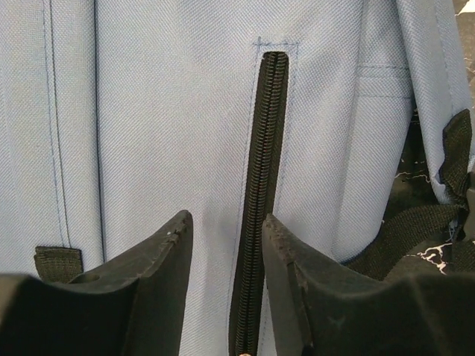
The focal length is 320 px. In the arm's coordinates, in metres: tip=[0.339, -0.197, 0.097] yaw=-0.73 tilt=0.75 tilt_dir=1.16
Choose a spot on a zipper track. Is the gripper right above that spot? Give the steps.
Zipper track: at (268, 120)
Spot straight below the gripper: (233, 211)
Offset right in the picture ≈ 0.017 m
Offset up in the picture ≈ 0.044 m
Picture right, in the arm's axes = (cos(yaw), sin(yaw)) = (cos(-0.73), sin(-0.73)) = (0.745, -0.667)
Picture up, in the arm's axes = (-sin(yaw), cos(yaw)) = (0.667, 0.745)
Move = offset right × picture right + offset up × picture up = 0.017 × (0.745, -0.667) + 0.044 × (0.667, 0.745) = (0.042, 0.021) m
Goal = tip + move = (0.339, -0.197) + (0.042, 0.021) = (0.381, -0.176) m
Distance to move = √(0.042² + 0.021²) = 0.047 m
Lined up (within 0.02 m)? 0.047 ≥ 0.02, so no
